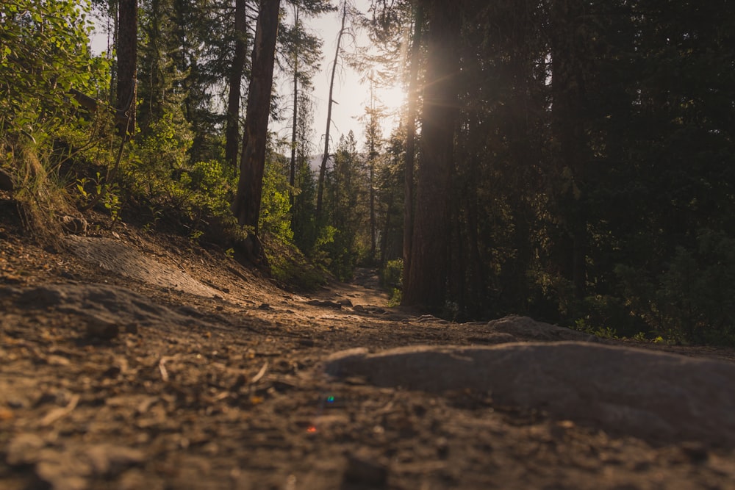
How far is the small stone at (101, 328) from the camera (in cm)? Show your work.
Opposite edges: (86, 328), (120, 328)
True size ≈ 18.1 cm
Size in the image = 120 − 86 = 34 px
Focal length ≈ 430 px
Distance = focal length × true size / size in the image = 430 × 18.1 / 34 = 228.9 cm
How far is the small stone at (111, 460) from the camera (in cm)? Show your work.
Opposite edges: (86, 457), (145, 457)
True size ≈ 16.4 cm
Size in the image = 145 − 86 = 59 px
Distance = focal length × true size / size in the image = 430 × 16.4 / 59 = 119.5 cm
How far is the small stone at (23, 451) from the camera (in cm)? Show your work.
Opposite edges: (7, 447), (43, 447)
True size ≈ 9.8 cm
Size in the image = 43 − 7 = 36 px
Distance = focal length × true size / size in the image = 430 × 9.8 / 36 = 117.1 cm
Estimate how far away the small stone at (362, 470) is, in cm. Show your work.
Opposite edges: (343, 472), (389, 472)
True size ≈ 12.8 cm
Size in the image = 389 − 343 = 46 px
Distance = focal length × true size / size in the image = 430 × 12.8 / 46 = 119.7 cm
